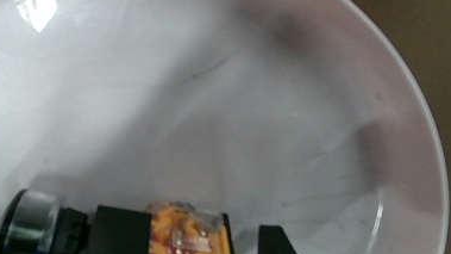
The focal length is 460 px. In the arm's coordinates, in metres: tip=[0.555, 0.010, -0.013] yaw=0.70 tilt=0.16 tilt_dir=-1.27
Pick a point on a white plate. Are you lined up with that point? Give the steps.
White plate: pixel (119, 60)
Spot straight below the gripper: (127, 237)
Offset right in the image ~ 0.001 m
Offset up in the image ~ 0.067 m
Image right, in the arm's axes = (cos(yaw), sin(yaw)) = (cos(0.70), sin(0.70)) = (0.765, 0.644)
Image up, in the arm's axes = (-sin(yaw), cos(yaw)) = (-0.644, 0.765)
Move = offset right * image right + offset up * image up = 0.001 * (0.765, 0.644) + 0.067 * (-0.644, 0.765) = (-0.042, 0.052) m
Target = tip + move = (0.555, 0.010) + (-0.042, 0.052) = (0.513, 0.062) m
Distance to move = sqrt((-0.042)**2 + 0.052**2) = 0.067 m
Lined up (within 0.02 m)? 0.067 >= 0.02, so no
